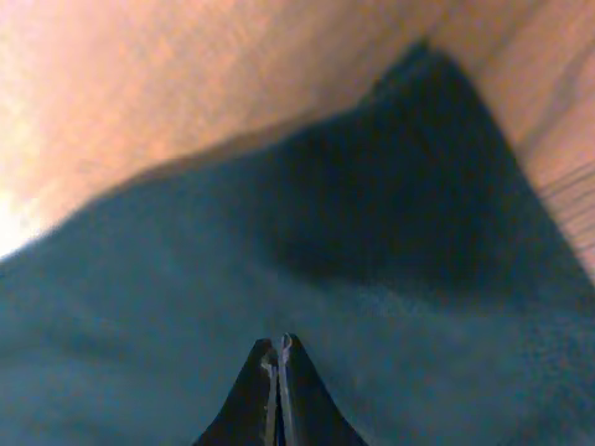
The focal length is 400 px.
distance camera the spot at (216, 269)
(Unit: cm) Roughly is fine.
16
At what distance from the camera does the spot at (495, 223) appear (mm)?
123
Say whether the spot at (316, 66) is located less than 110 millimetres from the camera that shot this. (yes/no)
No.
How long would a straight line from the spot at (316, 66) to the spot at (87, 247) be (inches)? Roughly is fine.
5
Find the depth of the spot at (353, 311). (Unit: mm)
144
